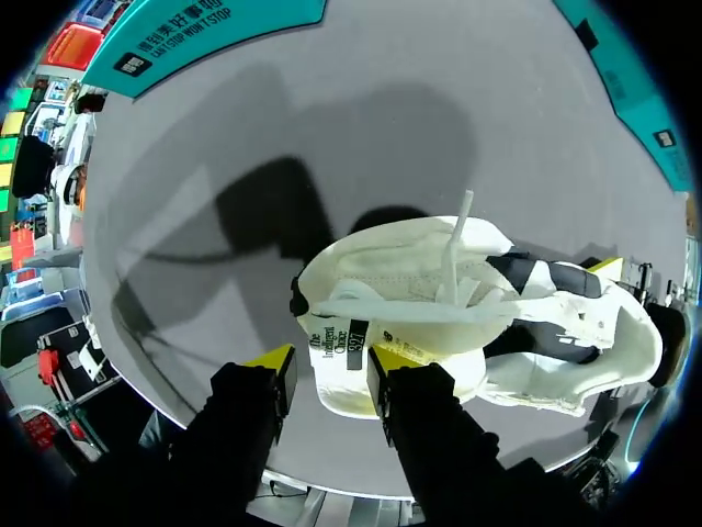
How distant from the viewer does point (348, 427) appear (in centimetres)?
20.4

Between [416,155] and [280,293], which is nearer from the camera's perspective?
[416,155]

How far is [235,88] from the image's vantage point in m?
0.17

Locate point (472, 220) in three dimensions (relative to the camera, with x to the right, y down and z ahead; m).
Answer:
(0.093, -0.029, 0.145)

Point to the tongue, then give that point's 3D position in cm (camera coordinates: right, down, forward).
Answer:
(338, 329), at (-0.1, 3.3, 11.0)

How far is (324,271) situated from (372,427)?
0.614 feet

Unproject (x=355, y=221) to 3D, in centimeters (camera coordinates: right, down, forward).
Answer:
(1.1, -3.0, 17.2)

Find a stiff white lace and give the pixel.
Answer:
(460, 226)

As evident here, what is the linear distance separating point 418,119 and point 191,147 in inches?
9.05

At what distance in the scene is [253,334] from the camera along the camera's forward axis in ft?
0.68

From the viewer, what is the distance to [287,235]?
18.5cm

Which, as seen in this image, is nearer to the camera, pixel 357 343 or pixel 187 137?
pixel 357 343

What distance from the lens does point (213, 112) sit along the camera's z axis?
184 mm

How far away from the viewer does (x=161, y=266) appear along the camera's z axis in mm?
227

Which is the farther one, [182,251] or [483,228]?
[182,251]

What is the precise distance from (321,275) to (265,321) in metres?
0.10

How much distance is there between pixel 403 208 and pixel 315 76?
144 mm

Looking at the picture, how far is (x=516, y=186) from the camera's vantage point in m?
0.14

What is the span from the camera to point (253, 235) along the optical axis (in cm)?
19.2
